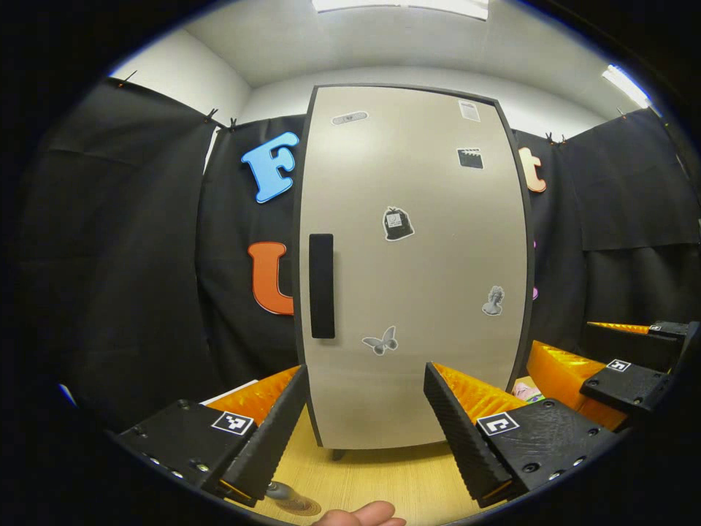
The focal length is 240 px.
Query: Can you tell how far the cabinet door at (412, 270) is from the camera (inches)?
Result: Approx. 11.8 in
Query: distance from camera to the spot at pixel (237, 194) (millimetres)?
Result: Approx. 822 mm
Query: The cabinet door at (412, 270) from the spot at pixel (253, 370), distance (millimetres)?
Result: Approx. 832 mm
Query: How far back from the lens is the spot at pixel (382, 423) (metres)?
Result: Approx. 0.305 m
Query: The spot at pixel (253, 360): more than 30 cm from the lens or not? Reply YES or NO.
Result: YES
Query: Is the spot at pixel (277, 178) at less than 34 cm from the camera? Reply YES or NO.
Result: NO
